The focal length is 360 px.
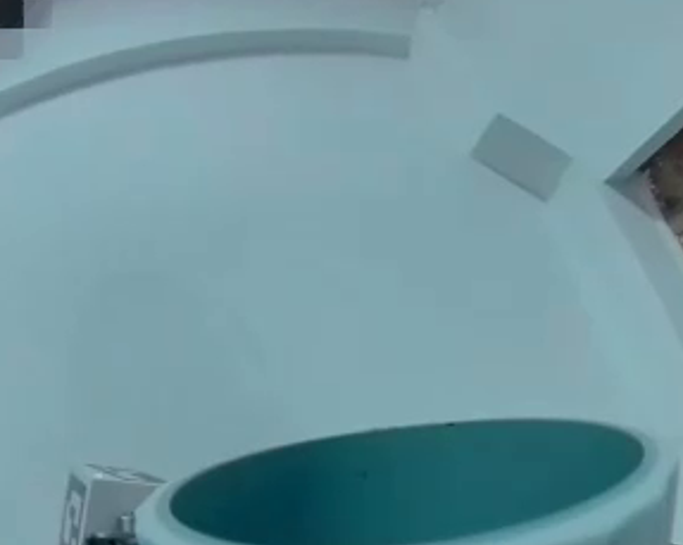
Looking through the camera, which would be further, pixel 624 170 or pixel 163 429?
pixel 624 170

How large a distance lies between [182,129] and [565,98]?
0.89 meters

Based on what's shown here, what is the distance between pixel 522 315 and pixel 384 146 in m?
0.51

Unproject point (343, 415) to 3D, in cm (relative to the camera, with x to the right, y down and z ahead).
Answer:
(-0.3, 22.3, 54.4)

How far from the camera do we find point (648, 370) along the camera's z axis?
23.36 inches

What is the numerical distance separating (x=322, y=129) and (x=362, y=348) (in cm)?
54.0

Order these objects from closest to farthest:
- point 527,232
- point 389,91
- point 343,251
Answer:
point 343,251 < point 527,232 < point 389,91

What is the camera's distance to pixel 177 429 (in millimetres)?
502

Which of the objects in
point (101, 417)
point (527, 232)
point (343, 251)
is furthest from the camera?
point (527, 232)

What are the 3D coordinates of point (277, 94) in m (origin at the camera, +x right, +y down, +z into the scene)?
(-0.169, -0.446, 0.930)

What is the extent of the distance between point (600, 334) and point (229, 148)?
3.026 feet

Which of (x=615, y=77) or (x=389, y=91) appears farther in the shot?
(x=389, y=91)

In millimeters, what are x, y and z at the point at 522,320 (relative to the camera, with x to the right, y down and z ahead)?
(370, 85, 679)

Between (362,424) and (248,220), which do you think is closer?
(362,424)

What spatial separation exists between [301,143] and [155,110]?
35.7 cm

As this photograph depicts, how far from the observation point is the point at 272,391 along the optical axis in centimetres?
54.9

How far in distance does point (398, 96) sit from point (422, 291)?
61.2 cm

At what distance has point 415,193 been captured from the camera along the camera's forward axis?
807 millimetres

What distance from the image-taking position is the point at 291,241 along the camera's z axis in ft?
2.29

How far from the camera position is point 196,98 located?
2.908ft

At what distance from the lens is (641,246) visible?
2.104 feet

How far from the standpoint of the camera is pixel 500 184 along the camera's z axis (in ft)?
2.85

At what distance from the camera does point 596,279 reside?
727 millimetres
